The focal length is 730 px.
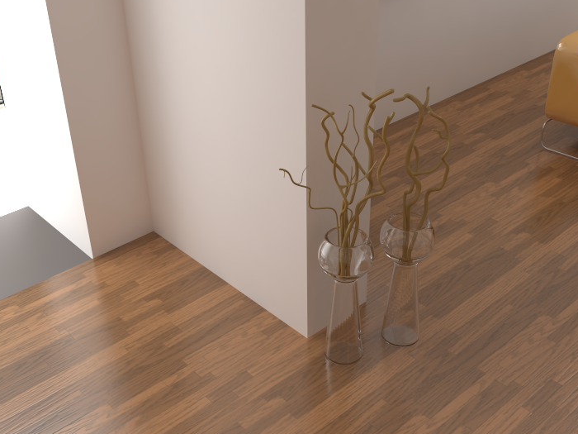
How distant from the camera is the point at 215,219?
3177 mm

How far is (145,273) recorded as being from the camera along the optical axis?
3.38 m

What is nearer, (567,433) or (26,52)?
(567,433)

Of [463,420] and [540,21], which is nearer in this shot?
[463,420]

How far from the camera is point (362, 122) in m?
2.70

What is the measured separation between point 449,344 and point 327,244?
0.73 m

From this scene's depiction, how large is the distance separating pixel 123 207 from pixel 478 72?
290 cm

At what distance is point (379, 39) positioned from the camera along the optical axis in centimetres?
434

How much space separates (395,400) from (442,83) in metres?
2.83

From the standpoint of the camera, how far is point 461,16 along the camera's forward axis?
4817 millimetres

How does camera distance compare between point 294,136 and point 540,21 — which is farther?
point 540,21

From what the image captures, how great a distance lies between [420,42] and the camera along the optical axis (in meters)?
4.63

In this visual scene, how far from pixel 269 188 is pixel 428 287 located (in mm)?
933

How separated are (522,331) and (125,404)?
159cm

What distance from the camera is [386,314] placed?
2.91 m

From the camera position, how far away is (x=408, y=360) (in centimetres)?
287

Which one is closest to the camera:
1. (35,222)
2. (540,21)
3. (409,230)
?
(409,230)

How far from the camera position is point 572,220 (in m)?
3.71

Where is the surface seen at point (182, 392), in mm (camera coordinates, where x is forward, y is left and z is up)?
(2732, 400, -654)

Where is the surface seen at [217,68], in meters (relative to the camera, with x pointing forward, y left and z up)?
(2.75, 0.27, 0.56)

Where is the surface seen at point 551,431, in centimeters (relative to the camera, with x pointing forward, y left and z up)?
(257, -89, -73)

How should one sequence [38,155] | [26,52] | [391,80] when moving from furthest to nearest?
[391,80] > [38,155] > [26,52]

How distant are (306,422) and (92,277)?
131cm
